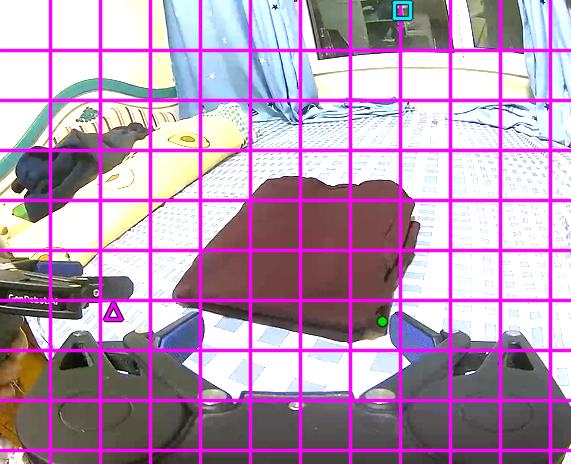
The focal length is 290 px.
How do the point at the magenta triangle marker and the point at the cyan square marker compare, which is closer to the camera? The point at the magenta triangle marker
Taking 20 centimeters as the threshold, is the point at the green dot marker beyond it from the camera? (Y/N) Y
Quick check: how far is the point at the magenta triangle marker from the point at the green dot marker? 38.3 centimeters
